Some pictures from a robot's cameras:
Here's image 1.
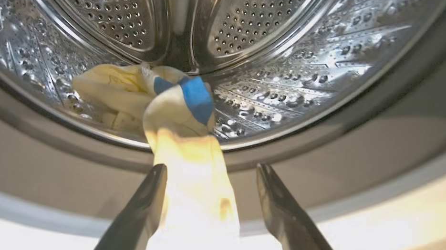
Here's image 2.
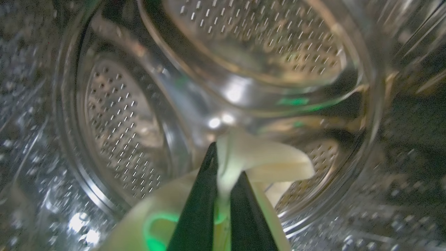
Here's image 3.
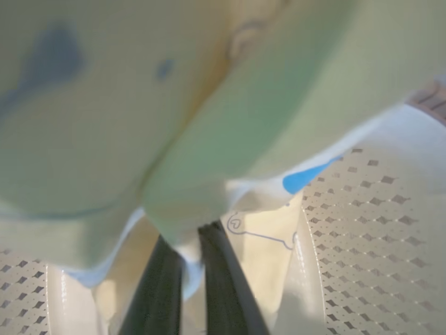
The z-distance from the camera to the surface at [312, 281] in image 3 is 20.9cm.
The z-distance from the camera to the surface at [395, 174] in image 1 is 14.1cm.
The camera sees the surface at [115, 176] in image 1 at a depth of 18.4cm.
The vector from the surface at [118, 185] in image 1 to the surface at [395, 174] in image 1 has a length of 19.1cm.
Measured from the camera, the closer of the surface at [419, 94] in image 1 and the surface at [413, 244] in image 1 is the surface at [419, 94] in image 1.
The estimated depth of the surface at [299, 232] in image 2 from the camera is 29.1cm.
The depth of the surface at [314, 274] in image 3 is 20.8cm.
